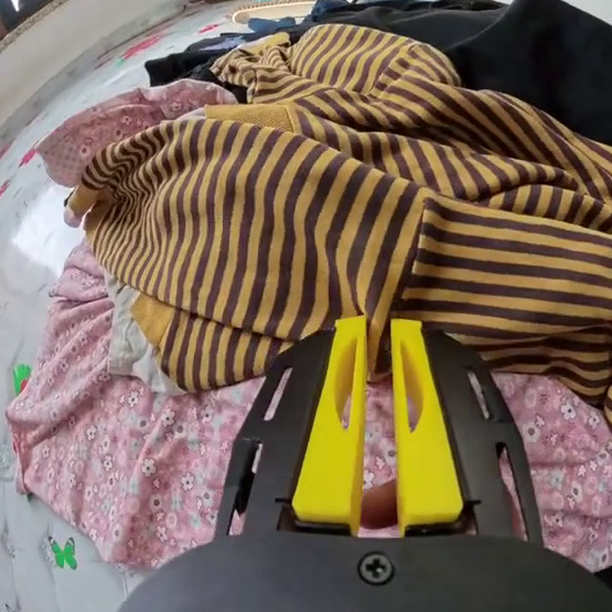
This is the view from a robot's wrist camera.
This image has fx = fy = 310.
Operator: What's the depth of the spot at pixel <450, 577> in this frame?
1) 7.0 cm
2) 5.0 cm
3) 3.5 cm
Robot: 3
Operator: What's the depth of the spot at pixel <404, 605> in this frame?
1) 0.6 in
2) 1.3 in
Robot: 2
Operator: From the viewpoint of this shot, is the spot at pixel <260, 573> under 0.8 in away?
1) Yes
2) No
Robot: 2
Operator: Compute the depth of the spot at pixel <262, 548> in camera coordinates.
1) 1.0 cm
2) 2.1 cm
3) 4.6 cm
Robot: 3
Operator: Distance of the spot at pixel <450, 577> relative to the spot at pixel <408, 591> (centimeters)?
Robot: 0.8 cm
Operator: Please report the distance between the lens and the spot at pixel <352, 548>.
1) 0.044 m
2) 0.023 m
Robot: 1
